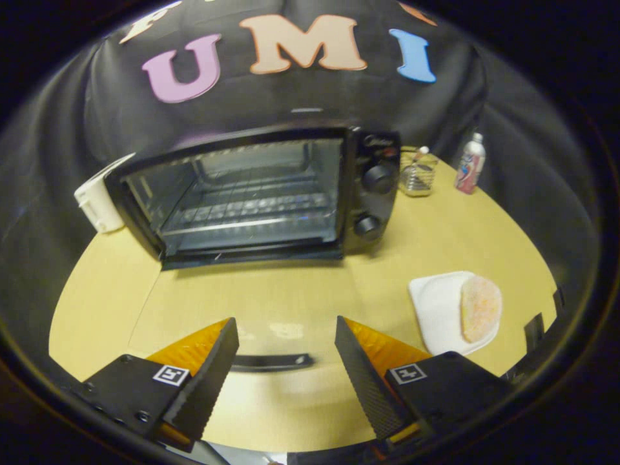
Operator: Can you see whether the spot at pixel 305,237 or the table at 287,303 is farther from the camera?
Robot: the spot at pixel 305,237
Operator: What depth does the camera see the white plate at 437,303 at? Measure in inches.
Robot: about 8.6 in
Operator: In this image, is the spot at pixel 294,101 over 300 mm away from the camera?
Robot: yes
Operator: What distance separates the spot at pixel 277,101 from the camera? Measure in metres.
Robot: about 0.525 m
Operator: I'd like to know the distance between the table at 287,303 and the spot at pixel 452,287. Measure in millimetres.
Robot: about 226 mm
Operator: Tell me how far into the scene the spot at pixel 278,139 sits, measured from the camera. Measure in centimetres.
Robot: about 17.3 cm
